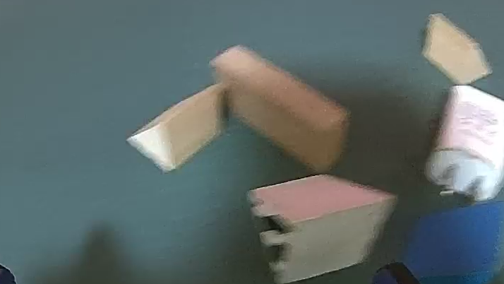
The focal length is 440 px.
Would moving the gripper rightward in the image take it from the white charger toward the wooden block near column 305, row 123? No.
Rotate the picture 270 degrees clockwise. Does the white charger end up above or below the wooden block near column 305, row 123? Above.
